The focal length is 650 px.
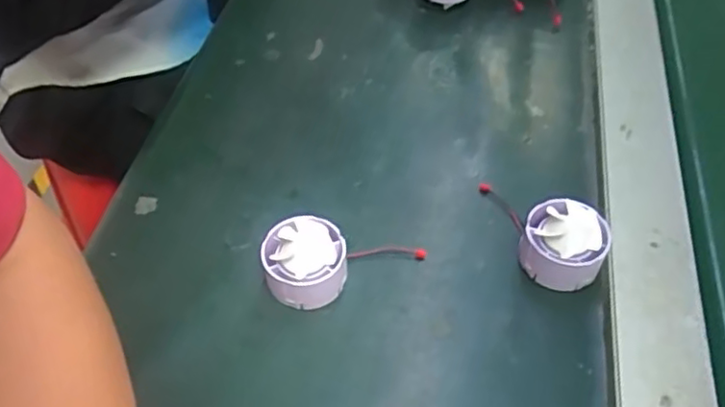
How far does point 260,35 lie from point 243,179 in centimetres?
14.0

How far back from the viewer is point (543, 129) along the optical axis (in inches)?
17.78

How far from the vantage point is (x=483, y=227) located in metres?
0.402

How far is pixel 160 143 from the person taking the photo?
0.449 meters

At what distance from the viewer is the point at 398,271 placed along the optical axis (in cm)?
38.5

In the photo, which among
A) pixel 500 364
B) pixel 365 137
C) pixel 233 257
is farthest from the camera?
pixel 365 137

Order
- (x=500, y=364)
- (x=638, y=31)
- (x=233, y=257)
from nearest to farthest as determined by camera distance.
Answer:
(x=500, y=364)
(x=233, y=257)
(x=638, y=31)

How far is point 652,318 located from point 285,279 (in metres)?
0.201

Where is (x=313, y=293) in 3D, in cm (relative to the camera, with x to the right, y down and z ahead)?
(-2.7, 4.9, 35.7)

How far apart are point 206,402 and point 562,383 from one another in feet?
0.599

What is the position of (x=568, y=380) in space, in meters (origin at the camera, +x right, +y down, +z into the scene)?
(0.107, 0.092, 0.339)

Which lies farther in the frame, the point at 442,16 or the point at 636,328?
the point at 442,16

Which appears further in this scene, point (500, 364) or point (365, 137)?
point (365, 137)

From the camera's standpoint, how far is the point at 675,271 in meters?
0.377

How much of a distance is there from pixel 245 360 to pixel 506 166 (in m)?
0.207

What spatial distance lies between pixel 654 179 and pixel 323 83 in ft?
0.775

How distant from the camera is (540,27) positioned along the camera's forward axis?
1.716 ft

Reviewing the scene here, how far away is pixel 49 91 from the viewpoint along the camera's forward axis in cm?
62.3

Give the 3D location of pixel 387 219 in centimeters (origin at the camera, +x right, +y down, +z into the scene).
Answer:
(1.5, 1.0, 40.3)

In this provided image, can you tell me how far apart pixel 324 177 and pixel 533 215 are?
13.4cm

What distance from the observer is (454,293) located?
0.374 metres

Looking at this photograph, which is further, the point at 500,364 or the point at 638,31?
the point at 638,31

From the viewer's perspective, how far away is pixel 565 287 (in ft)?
1.212
